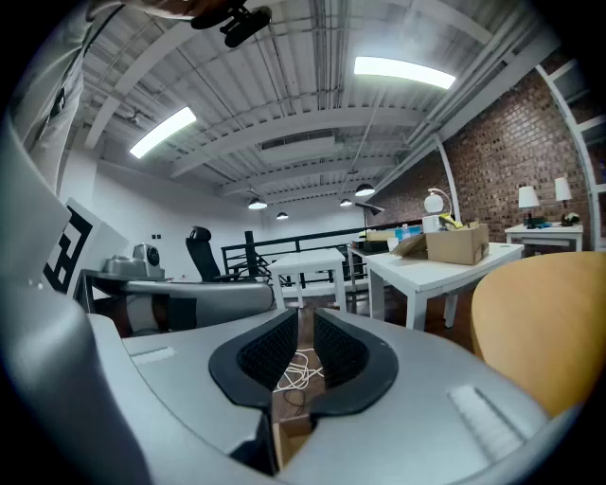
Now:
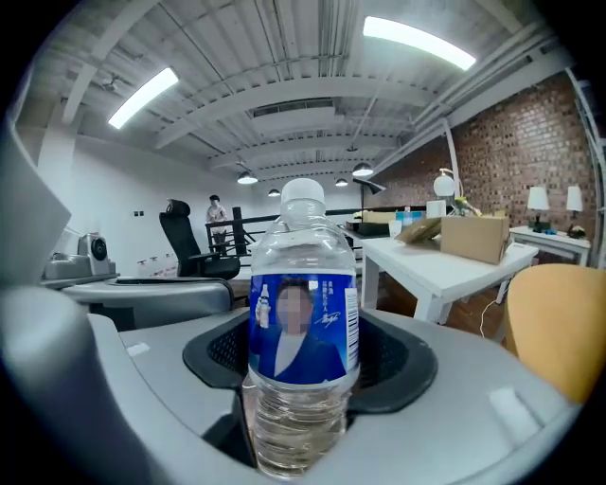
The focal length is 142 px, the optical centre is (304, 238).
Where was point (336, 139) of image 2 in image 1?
[338, 163]
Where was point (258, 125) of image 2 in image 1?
[266, 156]
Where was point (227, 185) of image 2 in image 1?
[238, 210]
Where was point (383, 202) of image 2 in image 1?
[388, 217]
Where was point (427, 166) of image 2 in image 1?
[425, 180]
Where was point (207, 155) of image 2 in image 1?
[219, 183]
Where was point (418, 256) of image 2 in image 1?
[411, 265]
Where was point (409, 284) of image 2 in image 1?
[401, 287]
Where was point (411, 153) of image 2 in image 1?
[409, 170]
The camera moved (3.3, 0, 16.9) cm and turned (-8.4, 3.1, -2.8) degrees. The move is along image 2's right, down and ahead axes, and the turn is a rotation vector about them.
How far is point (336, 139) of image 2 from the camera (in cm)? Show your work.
Match in image 1: (338, 163)
Lens distortion: too large to triangulate
Depth by eye: about 329.0 cm
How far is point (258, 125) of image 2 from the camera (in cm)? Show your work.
Match in image 1: (266, 156)
Lens distortion: too large to triangulate
Depth by eye: about 212.8 cm
